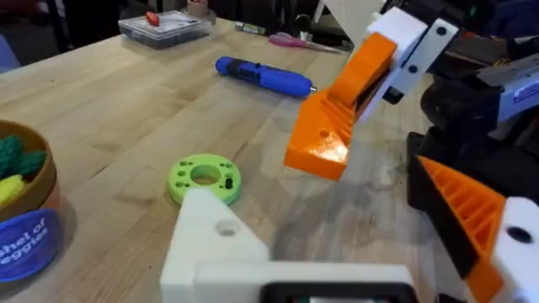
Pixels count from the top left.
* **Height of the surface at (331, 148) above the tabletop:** 17.5 centimetres.
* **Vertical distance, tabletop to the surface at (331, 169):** 16.6 centimetres.
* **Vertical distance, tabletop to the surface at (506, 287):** 21.6 centimetres.
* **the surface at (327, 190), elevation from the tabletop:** 0.0 centimetres.
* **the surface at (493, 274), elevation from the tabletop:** 21.4 centimetres.
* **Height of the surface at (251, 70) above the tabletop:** 3.3 centimetres.
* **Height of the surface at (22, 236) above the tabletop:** 6.2 centimetres.
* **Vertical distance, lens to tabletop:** 28.0 centimetres.
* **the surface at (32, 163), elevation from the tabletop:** 9.8 centimetres.
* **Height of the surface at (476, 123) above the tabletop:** 11.8 centimetres.
